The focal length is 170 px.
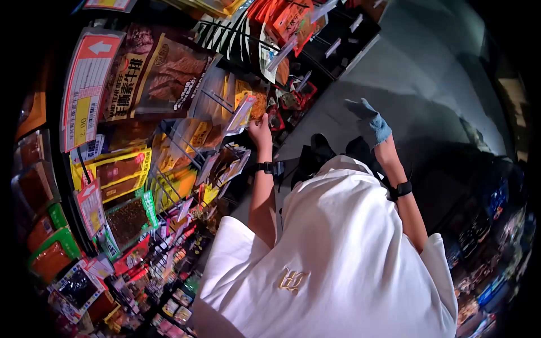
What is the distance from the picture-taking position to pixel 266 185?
0.486 metres

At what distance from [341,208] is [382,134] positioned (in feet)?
0.666

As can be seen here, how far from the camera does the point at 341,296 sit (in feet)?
0.531

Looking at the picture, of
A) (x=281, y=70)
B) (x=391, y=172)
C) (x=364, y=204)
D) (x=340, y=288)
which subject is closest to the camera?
(x=340, y=288)

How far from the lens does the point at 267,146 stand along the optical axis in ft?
1.714

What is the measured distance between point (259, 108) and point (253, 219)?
334 millimetres

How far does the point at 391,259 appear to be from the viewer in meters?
0.192

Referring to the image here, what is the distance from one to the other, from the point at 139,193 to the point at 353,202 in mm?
692

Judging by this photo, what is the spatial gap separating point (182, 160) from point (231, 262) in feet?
1.771

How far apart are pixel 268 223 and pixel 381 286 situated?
0.324 m

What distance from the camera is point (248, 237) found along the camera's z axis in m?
0.329

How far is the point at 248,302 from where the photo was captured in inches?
7.32

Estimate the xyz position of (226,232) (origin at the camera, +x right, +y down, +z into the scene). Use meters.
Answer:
(-0.092, 0.096, 0.303)

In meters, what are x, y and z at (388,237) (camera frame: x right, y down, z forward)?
(0.186, 0.094, 0.234)

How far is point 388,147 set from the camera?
32.9 centimetres

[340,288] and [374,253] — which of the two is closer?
[340,288]

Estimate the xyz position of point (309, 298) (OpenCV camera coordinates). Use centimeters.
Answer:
(4.0, 14.0, 17.0)

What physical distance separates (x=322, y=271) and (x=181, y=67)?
1.178ft

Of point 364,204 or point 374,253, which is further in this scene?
point 364,204

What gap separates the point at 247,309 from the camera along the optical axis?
0.176 meters

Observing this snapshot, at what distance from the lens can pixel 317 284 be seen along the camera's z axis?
0.597 ft

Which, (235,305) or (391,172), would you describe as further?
(391,172)

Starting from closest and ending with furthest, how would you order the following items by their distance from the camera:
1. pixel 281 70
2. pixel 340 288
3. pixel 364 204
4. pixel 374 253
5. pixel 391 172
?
pixel 340 288, pixel 374 253, pixel 364 204, pixel 391 172, pixel 281 70
